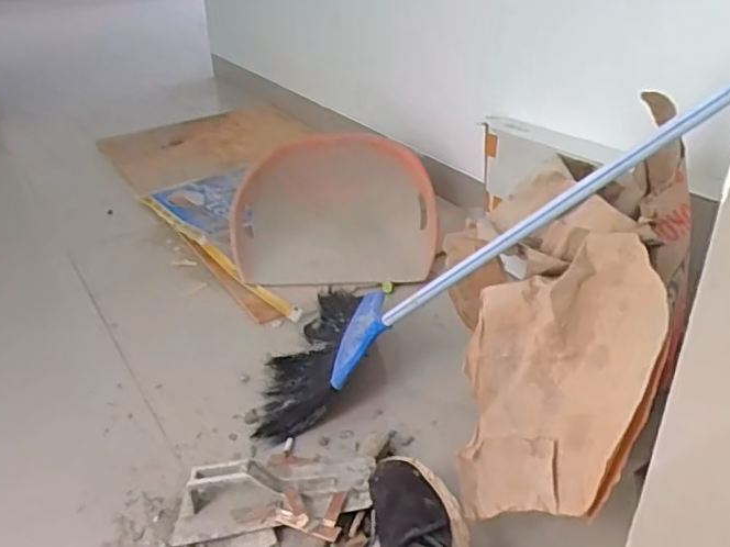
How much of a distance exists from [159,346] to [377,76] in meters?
0.986

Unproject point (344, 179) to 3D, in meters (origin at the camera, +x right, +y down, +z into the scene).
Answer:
(-0.045, -0.213, 1.471)

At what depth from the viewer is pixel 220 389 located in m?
1.070

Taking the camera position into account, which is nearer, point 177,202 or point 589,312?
point 589,312

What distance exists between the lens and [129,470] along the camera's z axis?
35.44 inches

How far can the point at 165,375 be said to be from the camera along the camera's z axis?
3.540ft

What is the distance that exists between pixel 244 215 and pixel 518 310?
840mm

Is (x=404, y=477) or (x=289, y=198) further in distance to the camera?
(x=289, y=198)

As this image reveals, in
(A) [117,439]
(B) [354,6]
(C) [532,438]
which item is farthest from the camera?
(B) [354,6]

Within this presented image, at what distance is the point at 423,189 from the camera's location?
139.3cm

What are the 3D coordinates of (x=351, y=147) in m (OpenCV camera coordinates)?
(-0.031, -0.286, 1.478)

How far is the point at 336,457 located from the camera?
3.020 feet

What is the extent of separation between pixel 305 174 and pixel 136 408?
662 mm

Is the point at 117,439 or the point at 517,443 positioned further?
the point at 117,439

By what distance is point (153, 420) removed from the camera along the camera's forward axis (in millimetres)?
1008

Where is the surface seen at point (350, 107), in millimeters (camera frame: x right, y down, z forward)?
(-41, -467, 1821)

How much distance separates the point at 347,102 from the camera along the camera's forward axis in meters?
1.820

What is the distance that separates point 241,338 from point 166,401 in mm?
176

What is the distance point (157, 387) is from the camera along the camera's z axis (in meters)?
1.056

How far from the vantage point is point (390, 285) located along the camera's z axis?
1263 mm

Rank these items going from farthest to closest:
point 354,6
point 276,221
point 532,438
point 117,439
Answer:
point 354,6 → point 276,221 → point 117,439 → point 532,438

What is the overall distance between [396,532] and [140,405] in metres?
0.490

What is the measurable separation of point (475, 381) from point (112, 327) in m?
0.786
